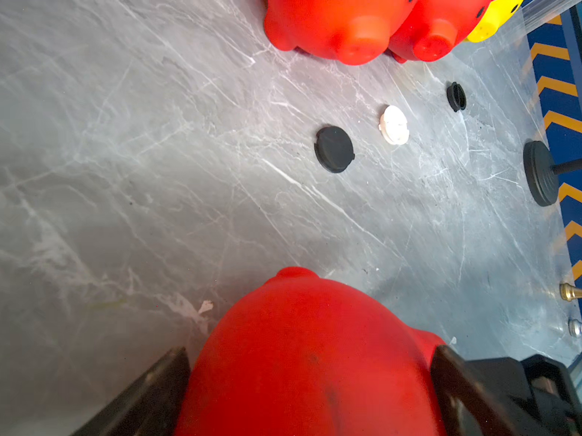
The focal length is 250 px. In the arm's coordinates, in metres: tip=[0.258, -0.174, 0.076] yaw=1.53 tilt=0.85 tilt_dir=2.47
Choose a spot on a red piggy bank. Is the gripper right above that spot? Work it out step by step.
Red piggy bank: pixel (345, 31)
Spot straight below the gripper: (312, 360)
Gap right in the picture ≈ 0.028 m
Gap up in the picture ≈ 0.161 m
Picture right, in the arm's axes = (cos(yaw), sin(yaw)) = (cos(1.53), sin(1.53)) = (0.041, 0.999)
Picture up, in the arm's axes = (-sin(yaw), cos(yaw)) = (-0.999, 0.041)
Move = gap right × picture right + gap up × picture up = 0.028 × (0.041, 0.999) + 0.161 × (-0.999, 0.041) = (-0.160, 0.035) m
Target = tip + move = (0.258, -0.174) + (-0.160, 0.035) = (0.098, -0.139) m
Distance to move = √((-0.160)² + 0.035²) = 0.164 m
Lined up (within 0.02 m)? 0.164 ≥ 0.02, so no
